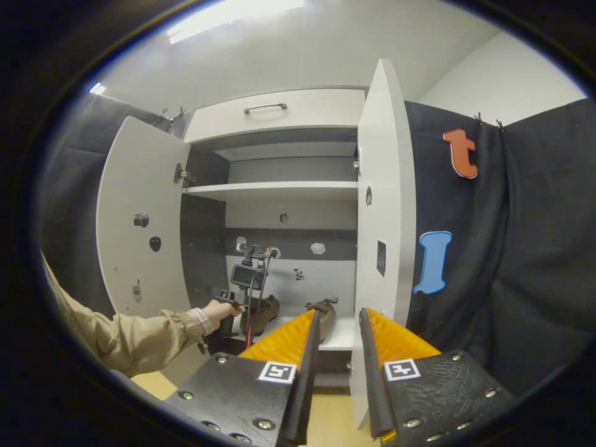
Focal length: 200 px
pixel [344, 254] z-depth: 68 cm
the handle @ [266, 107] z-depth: 44 cm
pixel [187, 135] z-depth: 48 cm
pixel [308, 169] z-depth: 71 cm
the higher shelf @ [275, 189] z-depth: 48 cm
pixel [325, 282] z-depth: 70 cm
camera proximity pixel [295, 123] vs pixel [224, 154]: Pixel [295, 123]
